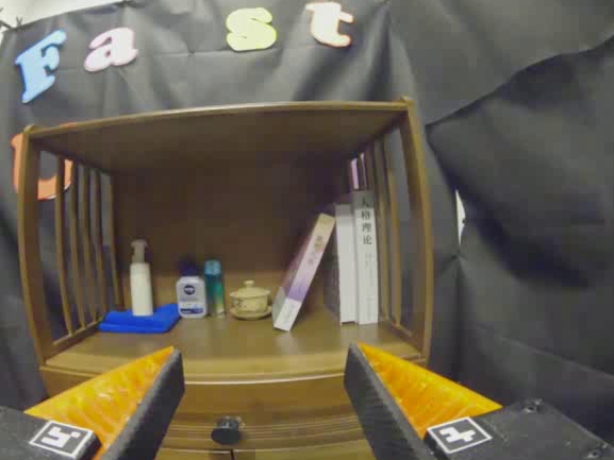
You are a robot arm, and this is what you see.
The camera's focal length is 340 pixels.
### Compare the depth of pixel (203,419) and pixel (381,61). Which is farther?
pixel (381,61)

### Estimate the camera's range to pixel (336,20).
47.3 inches

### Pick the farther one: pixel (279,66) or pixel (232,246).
pixel (279,66)

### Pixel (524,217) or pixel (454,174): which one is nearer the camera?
pixel (524,217)

